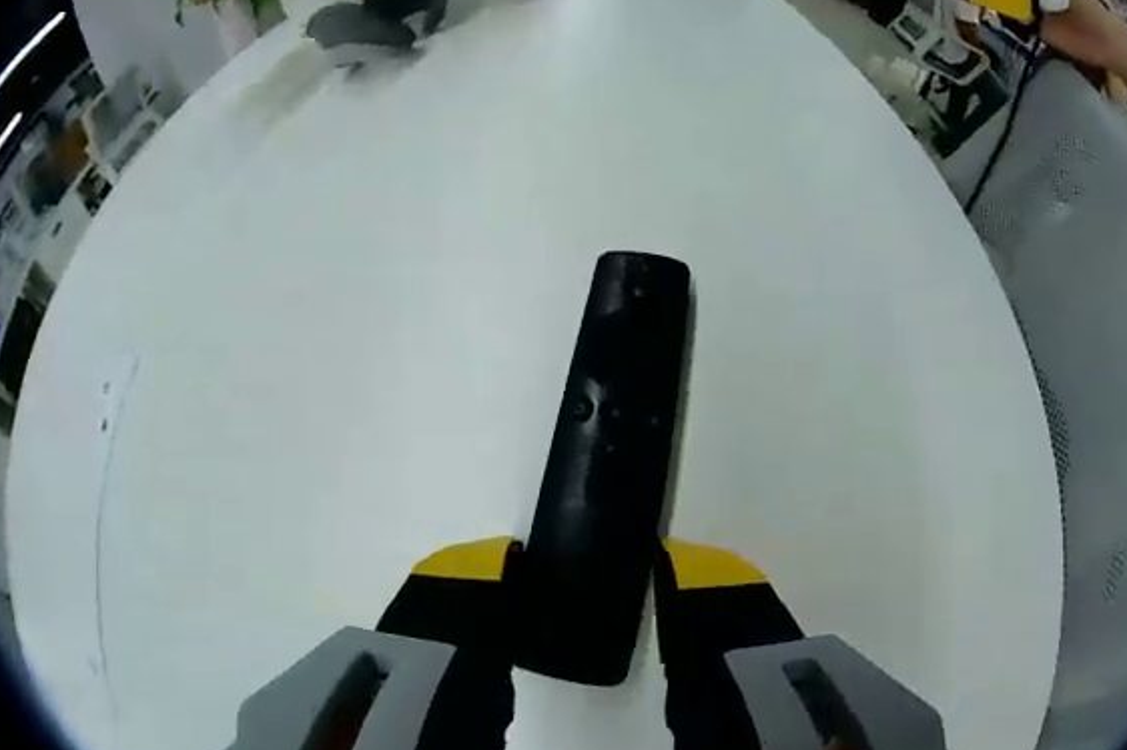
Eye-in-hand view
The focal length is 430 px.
| width of the long black remote control located at column 592, row 544 in scene | 37mm |
| measured depth of the long black remote control located at column 592, row 544 | 105mm |
